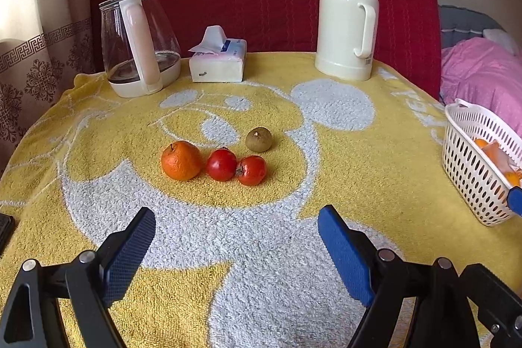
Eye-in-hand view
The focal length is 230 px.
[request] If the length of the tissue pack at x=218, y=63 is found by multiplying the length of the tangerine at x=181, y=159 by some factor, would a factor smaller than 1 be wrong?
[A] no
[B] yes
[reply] B
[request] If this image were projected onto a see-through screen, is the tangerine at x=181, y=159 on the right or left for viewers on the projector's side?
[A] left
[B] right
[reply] A
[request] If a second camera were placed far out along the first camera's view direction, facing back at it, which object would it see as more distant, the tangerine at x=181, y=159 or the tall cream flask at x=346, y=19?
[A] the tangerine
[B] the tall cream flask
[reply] A
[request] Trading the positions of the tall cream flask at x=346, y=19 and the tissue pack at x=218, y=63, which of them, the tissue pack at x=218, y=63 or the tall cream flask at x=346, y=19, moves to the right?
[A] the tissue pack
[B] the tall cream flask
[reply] A
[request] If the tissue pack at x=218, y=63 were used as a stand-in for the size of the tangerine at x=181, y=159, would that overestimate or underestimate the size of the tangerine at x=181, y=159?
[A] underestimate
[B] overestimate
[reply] B
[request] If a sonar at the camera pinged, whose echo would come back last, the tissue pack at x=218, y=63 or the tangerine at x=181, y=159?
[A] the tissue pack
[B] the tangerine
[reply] A
